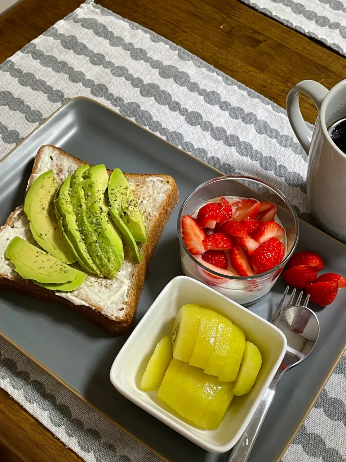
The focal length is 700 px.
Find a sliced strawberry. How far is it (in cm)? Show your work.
Location: (192, 235)
Opposite edges: (186, 214), (198, 253)
Apparent size = sqrt((198 - 186)^2 + (253 - 214)^2) = 41 px
Real size: about 3.0 cm
Distance = focal length * real size / apparent size = 700 * 3.0 / 41 = 51.2 cm
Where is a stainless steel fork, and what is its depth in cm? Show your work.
Location: (288, 303)
Opposite edges: (270, 320), (302, 292)
Apparent size = sqrt((302 - 270)^2 + (320 - 292)^2) = 43 px
Real size: about 3.2 cm
Distance = focal length * real size / apparent size = 700 * 3.2 / 43 = 52.1 cm
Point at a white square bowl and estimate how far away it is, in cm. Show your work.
Location: (162, 327)
Opposite edges: (137, 326), (262, 396)
Apparent size = sqrt((262 - 137)^2 + (396 - 326)^2) = 143 px
Real size: about 10.0 cm
Distance = focal length * real size / apparent size = 700 * 10.0 / 143 = 49.0 cm
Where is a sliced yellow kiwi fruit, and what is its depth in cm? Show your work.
Location: (233, 355)
Opposite edges: (227, 381), (239, 328)
Apparent size = sqrt((239 - 227)^2 + (381 - 328)^2) = 54 px
Real size: about 3.7 cm
Distance = focal length * real size / apparent size = 700 * 3.7 / 54 = 48.0 cm
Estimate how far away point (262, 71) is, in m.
0.662
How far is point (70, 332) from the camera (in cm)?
52.7
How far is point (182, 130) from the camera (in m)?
0.632
